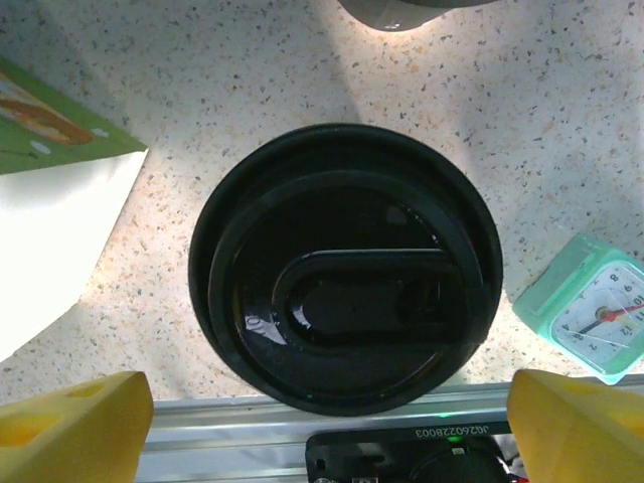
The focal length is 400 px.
### quick one: does the takeout coffee move right or left to get to the small teal clock?
Right.

### Destination is the small teal clock. Moving the takeout coffee there: closer to the camera or farther from the camera?
Farther.

### Considering only up and down in the image, which one takes the gripper away from the takeout coffee?
Down.

